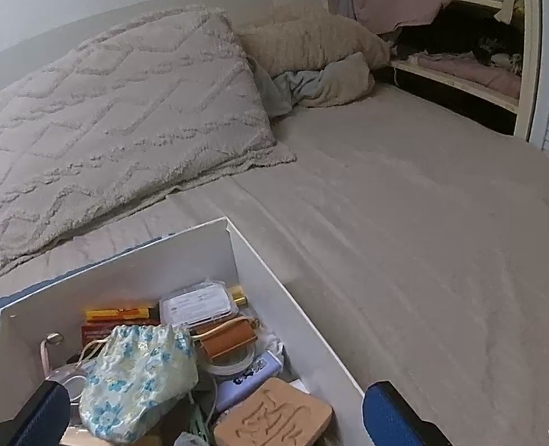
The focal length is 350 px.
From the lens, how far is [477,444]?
23.6cm

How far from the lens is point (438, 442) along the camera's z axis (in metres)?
0.07

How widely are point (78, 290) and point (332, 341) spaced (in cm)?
27.2

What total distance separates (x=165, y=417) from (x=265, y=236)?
1.039 feet

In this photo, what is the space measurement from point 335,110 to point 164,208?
0.54 m

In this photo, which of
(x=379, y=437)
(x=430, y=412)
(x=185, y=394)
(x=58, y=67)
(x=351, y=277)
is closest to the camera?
(x=379, y=437)

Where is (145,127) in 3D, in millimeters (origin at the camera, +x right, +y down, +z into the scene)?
(-239, -192, 619)

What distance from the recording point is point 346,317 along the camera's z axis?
14.88 inches

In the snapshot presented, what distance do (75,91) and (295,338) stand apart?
62.8cm

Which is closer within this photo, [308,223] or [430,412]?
[430,412]

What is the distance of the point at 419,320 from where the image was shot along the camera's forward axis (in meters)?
0.36

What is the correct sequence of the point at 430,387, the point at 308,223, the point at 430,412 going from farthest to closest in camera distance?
the point at 308,223 > the point at 430,387 > the point at 430,412

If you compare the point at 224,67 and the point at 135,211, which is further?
the point at 224,67

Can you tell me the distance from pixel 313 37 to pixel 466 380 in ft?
2.97

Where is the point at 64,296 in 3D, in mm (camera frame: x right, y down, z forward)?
(-210, 68, 297)

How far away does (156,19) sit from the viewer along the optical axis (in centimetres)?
64.0

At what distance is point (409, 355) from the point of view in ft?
1.08

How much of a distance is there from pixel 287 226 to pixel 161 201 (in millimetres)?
254

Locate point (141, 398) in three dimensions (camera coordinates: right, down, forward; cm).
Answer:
(-8.8, 11.8, 20.0)

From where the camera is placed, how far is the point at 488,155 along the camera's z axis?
659mm

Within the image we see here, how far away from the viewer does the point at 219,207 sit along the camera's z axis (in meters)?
0.58

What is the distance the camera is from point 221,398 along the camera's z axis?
0.838 ft

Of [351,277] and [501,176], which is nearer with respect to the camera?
[351,277]
